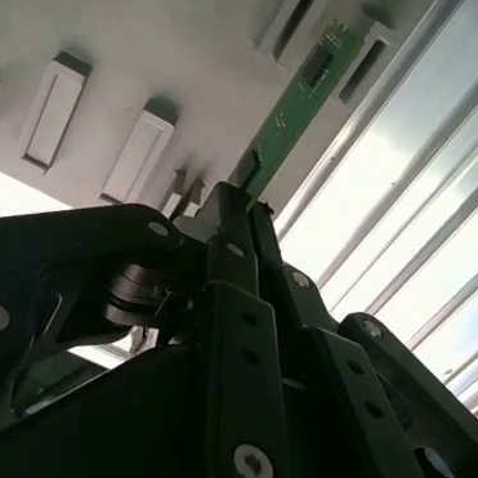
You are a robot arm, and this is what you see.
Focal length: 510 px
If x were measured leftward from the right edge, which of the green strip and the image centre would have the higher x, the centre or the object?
The centre
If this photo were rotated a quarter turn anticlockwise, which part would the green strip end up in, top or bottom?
Top
